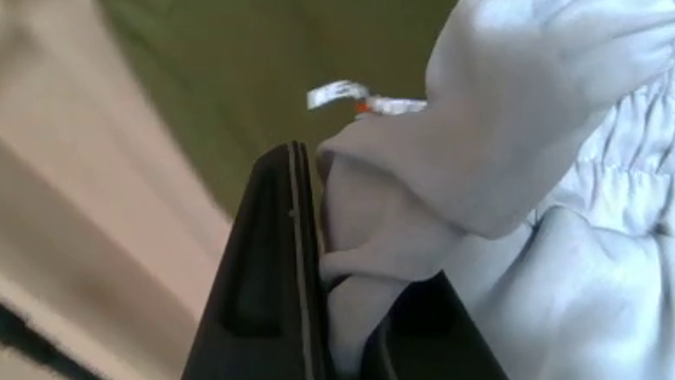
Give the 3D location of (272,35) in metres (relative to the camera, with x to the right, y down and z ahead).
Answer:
(-0.056, -0.133, 0.486)

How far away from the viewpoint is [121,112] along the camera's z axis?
586 mm

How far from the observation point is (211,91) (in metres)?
0.557

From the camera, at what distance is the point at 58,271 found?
670 millimetres

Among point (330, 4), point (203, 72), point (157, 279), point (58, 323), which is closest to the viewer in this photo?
point (330, 4)

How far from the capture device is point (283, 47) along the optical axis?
0.495 metres

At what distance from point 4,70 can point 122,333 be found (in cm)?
39.0

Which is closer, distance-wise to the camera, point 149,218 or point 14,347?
point 14,347

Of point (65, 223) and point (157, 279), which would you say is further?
point (157, 279)

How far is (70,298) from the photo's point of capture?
68.6 cm

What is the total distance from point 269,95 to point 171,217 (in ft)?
0.936

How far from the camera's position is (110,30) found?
524mm

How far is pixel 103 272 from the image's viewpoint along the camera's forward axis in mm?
735

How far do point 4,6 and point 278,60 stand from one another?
0.837ft

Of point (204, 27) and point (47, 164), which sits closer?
point (204, 27)

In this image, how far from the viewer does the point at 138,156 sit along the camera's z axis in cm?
65.5

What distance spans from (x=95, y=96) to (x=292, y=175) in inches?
20.63

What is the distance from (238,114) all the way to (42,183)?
272 mm

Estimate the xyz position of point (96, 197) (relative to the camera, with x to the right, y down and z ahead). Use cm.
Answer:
(-30.5, 1.0, 69.4)

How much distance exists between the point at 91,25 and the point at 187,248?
14.46 inches

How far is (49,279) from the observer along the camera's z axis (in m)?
0.659

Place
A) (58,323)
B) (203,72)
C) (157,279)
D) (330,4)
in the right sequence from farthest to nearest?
(157,279), (58,323), (203,72), (330,4)

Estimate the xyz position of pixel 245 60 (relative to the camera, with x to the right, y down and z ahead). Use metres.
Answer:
(-0.085, -0.119, 0.516)
